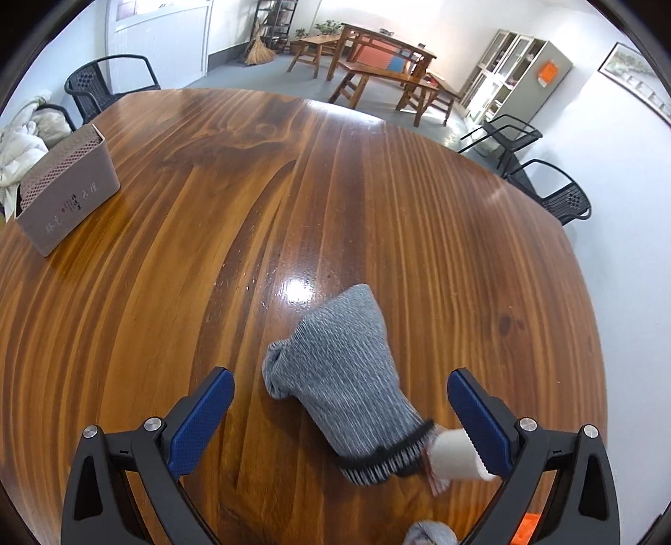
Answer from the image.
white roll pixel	(x=455, y=457)
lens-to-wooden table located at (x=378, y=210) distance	0.235m
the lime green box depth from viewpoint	no lime green box in this image
